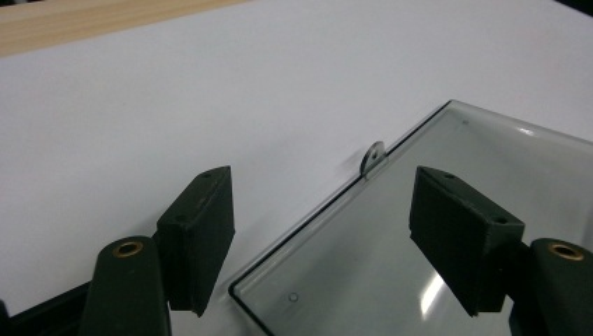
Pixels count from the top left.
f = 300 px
**Question:** Which is at less depth: the spot at pixel (290, 202) or the spot at pixel (421, 34)? Answer in JSON.
**Answer:** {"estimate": "spot at pixel (290, 202)"}

**Question:** Report the point-to-point distance between the spot at pixel (31, 18) and the spot at pixel (354, 58). Measure in mm. Answer in JSON.
**Answer:** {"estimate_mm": 237}

**Question:** Measure how far the spot at pixel (270, 251) and the spot at pixel (421, 34) are from each other. Measure in mm. Answer in JSON.
**Answer:** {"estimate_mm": 250}

**Question:** So how far away from us is the spot at pixel (442, 132) in this picture in mm? Answer in JSON.
**Answer:** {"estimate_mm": 191}

**Question:** What's the range from the camera to the spot at pixel (354, 58) in mm? Answer in JSON.
**Answer:** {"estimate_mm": 227}

**Question:** How far is it from the spot at pixel (442, 132) over to the spot at pixel (290, 202) in mm? Answer in JSON.
**Answer:** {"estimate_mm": 115}

**Question:** Could you estimate how far the spot at pixel (488, 66) is from the camera in mm? Answer in JSON.
**Answer:** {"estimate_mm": 260}

